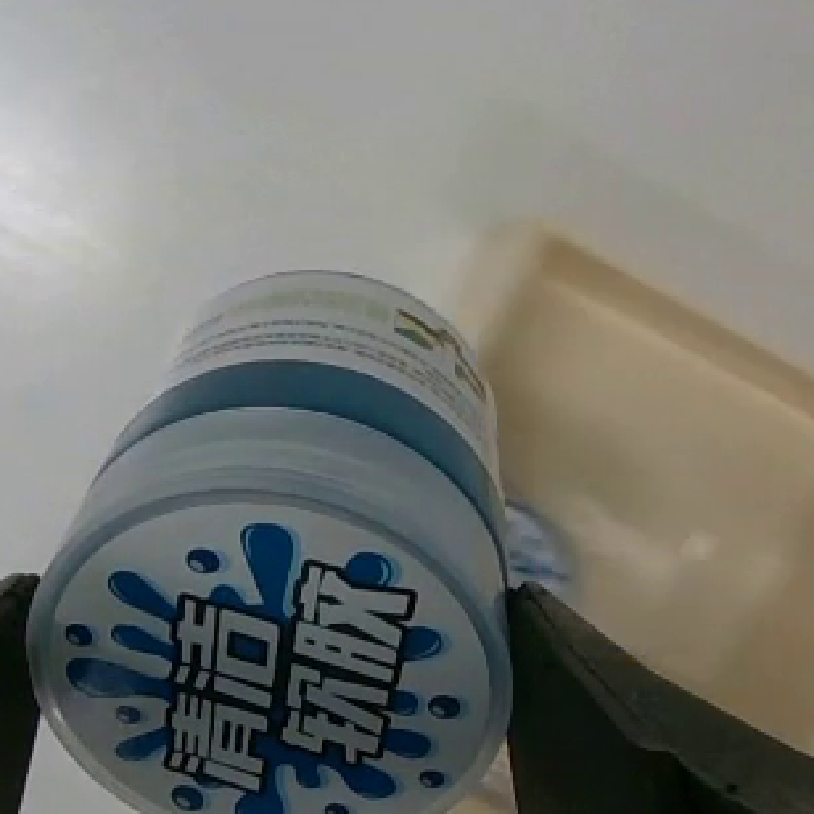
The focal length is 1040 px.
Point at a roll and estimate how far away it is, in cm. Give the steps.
Pixel: (276, 646)
Endpoints: (47, 572), (504, 551)
Span in pixels = √((504 - 47)² + (572 - 551)²) = 457 px
Actual span ≈ 5.6 cm
Distance from the camera = focal length · actual span / span in pixels = 1040 · 5.6 / 457 = 12.7 cm
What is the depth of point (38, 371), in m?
0.364
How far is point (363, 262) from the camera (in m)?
0.364
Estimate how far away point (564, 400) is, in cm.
37.5
